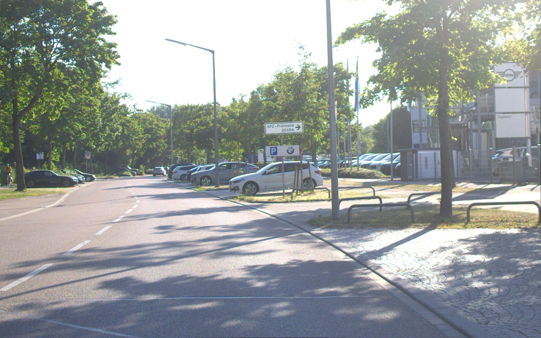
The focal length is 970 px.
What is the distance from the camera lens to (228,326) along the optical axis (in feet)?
28.8

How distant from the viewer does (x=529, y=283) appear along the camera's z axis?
441 inches

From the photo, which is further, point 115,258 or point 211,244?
point 211,244

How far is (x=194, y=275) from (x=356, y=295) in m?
2.81

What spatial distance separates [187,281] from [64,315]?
2.89 m

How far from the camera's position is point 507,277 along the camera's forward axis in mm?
11847

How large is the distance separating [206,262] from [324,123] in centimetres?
2511

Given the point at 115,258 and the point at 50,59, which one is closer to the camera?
the point at 115,258

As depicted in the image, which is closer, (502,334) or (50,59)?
(502,334)

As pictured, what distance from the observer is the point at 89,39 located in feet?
185

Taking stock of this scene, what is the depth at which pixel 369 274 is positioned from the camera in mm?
13001

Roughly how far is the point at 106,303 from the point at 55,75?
46534 millimetres

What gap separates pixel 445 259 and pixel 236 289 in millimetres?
4091

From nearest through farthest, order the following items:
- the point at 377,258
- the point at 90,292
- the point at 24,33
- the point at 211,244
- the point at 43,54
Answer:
the point at 90,292 → the point at 377,258 → the point at 211,244 → the point at 24,33 → the point at 43,54

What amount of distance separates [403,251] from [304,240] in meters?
3.35

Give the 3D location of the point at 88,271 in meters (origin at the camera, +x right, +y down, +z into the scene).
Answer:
(-2.51, 1.47, 13.39)

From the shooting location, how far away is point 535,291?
1053 cm

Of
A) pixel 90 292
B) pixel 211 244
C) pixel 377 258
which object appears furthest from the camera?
pixel 211 244

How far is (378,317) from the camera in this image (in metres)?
9.33

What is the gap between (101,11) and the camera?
5627 centimetres

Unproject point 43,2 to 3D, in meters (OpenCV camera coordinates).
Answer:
(-12.92, -9.28, 55.48)

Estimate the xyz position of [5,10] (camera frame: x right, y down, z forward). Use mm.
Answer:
(-14319, -8381, 52503)

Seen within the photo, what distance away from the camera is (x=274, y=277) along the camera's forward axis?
41.3 feet
